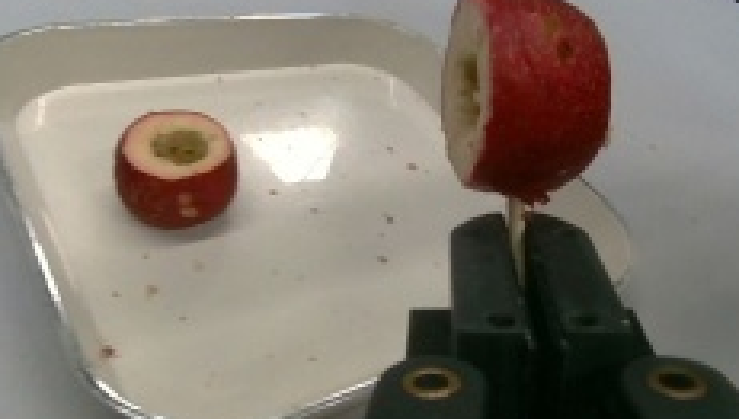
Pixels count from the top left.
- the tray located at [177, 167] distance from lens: 6.9 inches.
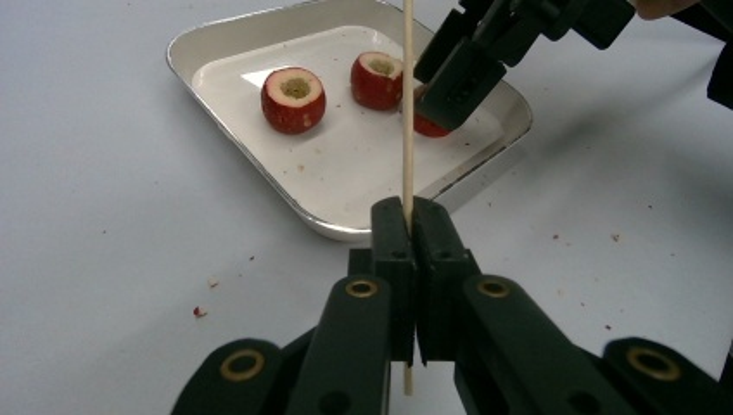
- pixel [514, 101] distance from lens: 8.3 inches.
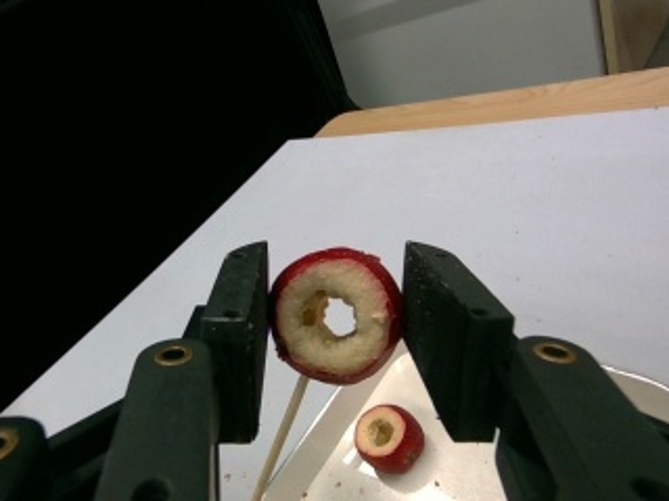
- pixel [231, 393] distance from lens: 2.7 inches.
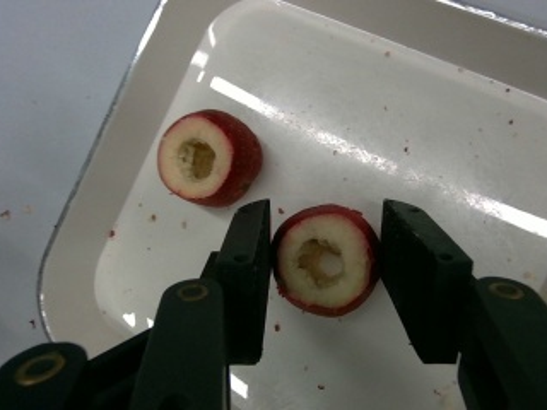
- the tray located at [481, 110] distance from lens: 4.2 inches.
